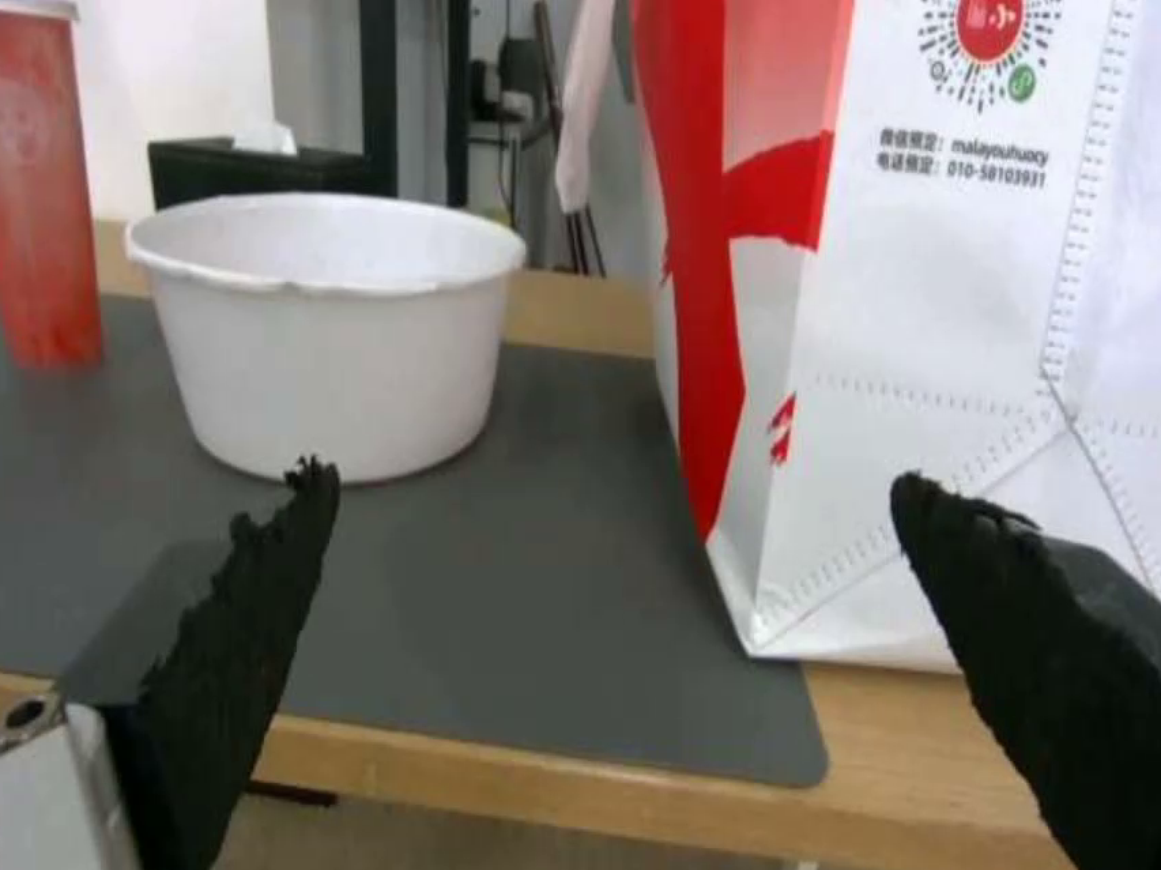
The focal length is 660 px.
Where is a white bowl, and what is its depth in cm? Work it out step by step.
Position in the image: (328, 334)
Edge pixels: (162, 329), (498, 347)
Span in the image = √((498 − 162)² + (347 − 329)²) = 336 px
True span ≈ 18.2 cm
Distance from the camera = focal length × true span / span in the image = 660 × 18.2 / 336 = 35.8 cm
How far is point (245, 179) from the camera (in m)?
0.669
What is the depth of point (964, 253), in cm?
23.3
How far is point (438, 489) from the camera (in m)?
0.395
